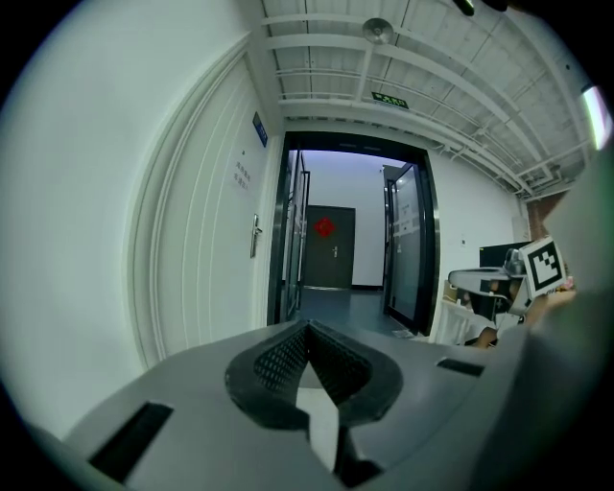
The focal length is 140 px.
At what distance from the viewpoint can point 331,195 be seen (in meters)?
4.073

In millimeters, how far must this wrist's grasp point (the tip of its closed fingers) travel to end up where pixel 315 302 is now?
2864

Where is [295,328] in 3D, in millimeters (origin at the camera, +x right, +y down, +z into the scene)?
(-8, 57, 91)

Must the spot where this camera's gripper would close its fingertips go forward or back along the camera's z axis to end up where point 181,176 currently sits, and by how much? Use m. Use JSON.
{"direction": "forward", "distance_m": 0.272}

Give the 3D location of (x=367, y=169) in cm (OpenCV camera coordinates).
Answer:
(196.3, -243.9, 409.3)

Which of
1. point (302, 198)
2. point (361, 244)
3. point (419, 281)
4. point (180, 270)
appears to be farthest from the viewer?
point (361, 244)

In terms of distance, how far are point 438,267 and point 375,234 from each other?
2.694m

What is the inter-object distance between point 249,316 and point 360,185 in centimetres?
437.5

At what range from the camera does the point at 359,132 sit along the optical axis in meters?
1.510

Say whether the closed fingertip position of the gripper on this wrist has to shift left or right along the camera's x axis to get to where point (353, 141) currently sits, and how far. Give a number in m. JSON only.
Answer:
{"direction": "right", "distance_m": 0.602}

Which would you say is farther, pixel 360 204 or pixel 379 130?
pixel 360 204

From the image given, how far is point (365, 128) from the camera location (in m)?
1.514

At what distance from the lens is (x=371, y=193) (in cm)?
401.0

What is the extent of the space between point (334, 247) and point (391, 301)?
2.149 m

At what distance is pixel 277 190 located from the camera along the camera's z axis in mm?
1480

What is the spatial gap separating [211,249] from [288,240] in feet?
3.448

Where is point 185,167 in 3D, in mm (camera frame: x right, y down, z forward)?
(-428, -279, 389)

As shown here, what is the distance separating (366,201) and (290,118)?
3160mm

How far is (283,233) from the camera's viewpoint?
1.494m

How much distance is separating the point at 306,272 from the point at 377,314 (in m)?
2.155

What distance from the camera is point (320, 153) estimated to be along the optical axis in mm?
4226

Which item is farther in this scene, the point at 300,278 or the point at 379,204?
the point at 379,204

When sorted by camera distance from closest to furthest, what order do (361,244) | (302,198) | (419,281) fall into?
1. (419,281)
2. (302,198)
3. (361,244)

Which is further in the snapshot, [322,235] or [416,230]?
[322,235]

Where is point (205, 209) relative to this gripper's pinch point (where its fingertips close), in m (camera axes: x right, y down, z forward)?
(-0.439, -0.209, 0.431)

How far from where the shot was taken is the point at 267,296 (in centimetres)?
131.6

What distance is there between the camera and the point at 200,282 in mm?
525
